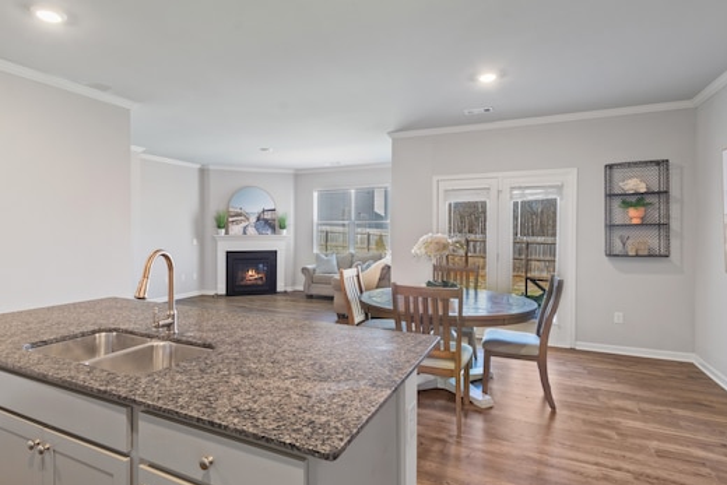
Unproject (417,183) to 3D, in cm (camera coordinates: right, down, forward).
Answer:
(66, -74, 520)

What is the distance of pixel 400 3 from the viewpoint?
7.49 feet

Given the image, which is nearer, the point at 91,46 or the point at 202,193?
the point at 91,46

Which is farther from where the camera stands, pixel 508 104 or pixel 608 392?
pixel 508 104

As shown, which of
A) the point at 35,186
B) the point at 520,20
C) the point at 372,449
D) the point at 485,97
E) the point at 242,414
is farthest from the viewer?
the point at 485,97

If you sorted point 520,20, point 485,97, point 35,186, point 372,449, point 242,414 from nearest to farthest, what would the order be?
1. point 242,414
2. point 372,449
3. point 520,20
4. point 35,186
5. point 485,97

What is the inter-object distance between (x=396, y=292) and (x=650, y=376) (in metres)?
2.68

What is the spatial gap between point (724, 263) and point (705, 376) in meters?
1.06

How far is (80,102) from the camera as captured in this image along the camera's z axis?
345cm

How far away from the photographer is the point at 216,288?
315 inches

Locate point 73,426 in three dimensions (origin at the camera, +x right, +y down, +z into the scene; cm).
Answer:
(-87, 55, 120)

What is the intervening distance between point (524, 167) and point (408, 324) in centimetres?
286

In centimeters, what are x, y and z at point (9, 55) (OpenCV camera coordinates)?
(-253, -134, 275)

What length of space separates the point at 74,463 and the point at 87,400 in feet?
0.69

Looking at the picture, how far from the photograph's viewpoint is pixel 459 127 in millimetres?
4976

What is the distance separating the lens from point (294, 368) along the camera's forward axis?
1329mm

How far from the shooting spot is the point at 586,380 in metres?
3.71

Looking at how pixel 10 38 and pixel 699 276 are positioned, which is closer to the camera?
pixel 10 38

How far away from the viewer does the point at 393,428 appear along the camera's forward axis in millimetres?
1377

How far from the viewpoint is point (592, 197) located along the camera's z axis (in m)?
4.55

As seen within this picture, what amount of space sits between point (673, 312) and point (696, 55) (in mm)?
2474

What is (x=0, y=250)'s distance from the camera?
9.54 ft

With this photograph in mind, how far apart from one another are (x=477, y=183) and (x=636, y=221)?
62.9 inches
